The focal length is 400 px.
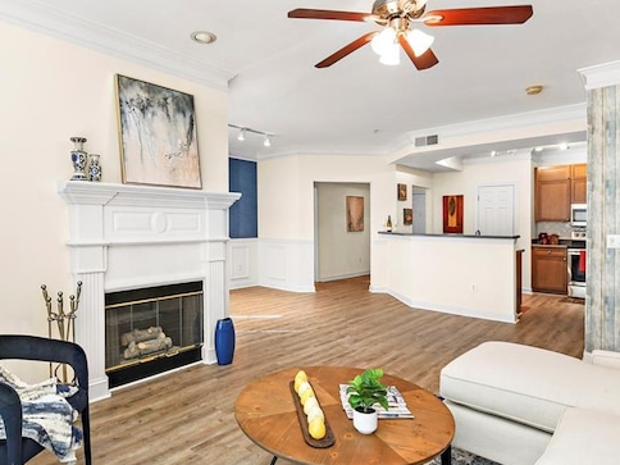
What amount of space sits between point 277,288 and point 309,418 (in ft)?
20.4

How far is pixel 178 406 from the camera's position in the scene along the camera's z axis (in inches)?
112

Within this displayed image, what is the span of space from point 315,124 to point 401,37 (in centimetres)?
348

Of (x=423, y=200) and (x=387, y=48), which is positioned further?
(x=423, y=200)

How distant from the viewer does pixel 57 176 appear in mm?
2678

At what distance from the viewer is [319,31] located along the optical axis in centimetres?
292

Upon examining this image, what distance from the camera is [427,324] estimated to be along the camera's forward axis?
5.21m

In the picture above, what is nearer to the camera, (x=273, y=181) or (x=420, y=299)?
(x=420, y=299)

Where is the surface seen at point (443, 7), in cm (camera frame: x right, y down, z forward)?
(87, -147, 263)

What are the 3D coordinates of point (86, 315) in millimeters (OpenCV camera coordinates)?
(-1635, 606, 2828)

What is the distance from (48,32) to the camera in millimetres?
2601

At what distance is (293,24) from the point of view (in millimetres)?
2801

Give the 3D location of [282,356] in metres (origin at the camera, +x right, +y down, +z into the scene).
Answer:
(-0.28, 1.21, 3.90)

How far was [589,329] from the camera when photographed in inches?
146

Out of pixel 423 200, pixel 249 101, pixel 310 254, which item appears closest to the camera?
pixel 249 101

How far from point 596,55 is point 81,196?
4.21m

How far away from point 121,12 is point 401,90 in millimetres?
2750

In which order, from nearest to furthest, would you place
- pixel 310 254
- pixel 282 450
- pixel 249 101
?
pixel 282 450 < pixel 249 101 < pixel 310 254

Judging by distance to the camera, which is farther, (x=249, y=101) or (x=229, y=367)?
(x=249, y=101)

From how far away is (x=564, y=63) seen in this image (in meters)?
3.56

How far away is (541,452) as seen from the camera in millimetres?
2025

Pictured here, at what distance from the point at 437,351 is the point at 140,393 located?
9.28 ft

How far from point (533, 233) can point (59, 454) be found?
8206mm
